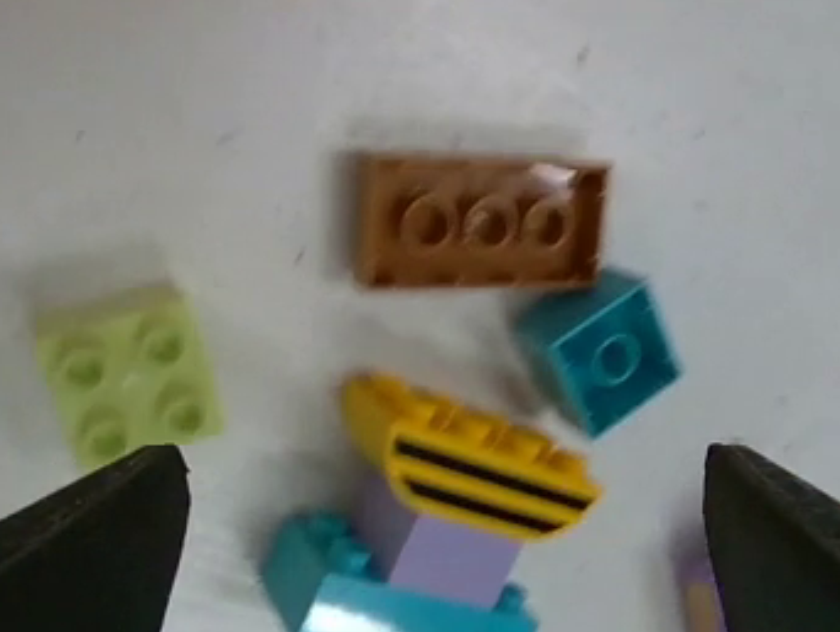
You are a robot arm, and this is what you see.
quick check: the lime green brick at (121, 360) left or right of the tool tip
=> left
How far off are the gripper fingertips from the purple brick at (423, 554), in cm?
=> 8.2 cm
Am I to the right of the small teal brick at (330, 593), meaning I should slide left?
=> yes
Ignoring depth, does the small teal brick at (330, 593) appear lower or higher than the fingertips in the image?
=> lower
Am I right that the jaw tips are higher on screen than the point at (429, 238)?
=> no
